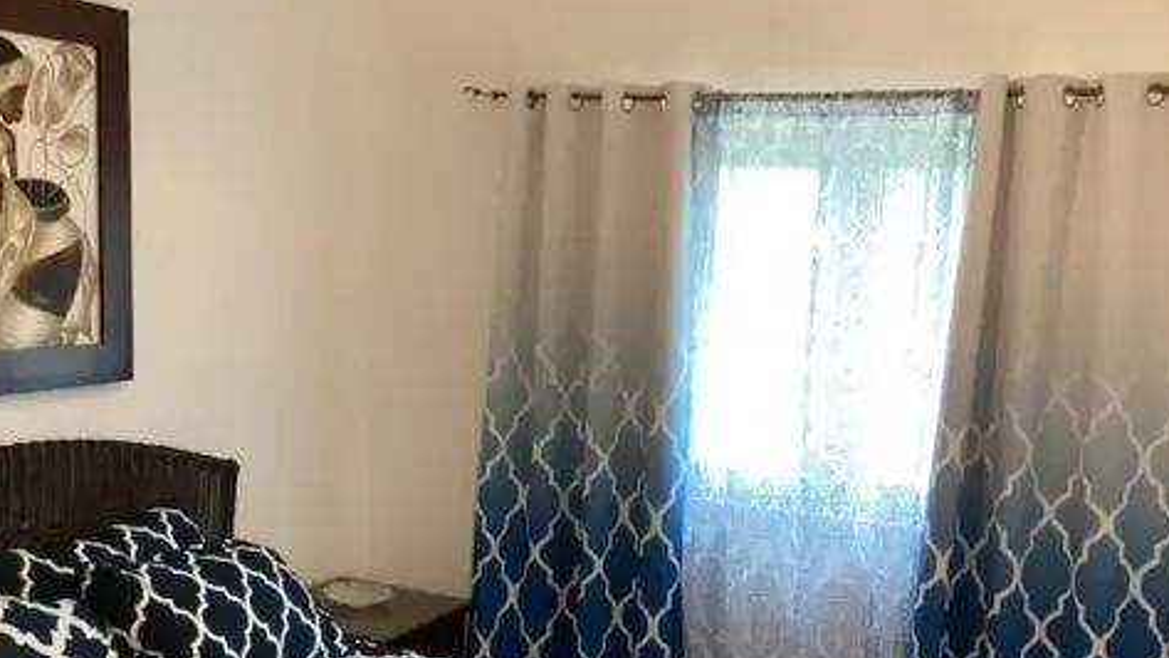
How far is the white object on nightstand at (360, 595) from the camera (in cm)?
375.4
